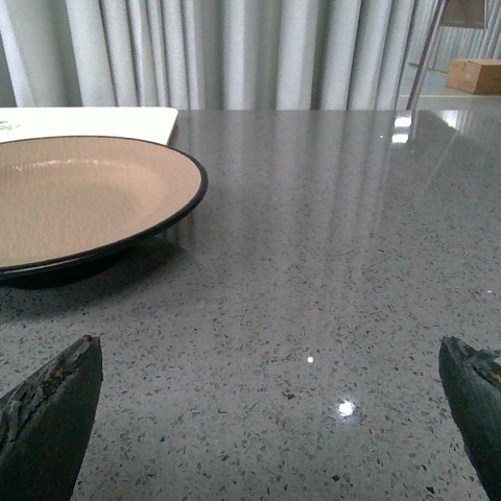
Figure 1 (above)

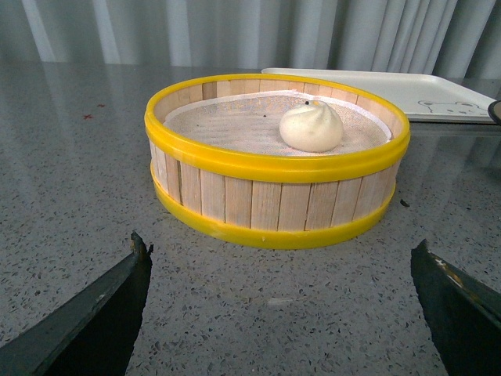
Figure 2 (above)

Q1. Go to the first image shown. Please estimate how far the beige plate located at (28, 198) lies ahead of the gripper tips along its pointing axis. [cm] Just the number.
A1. 23.1

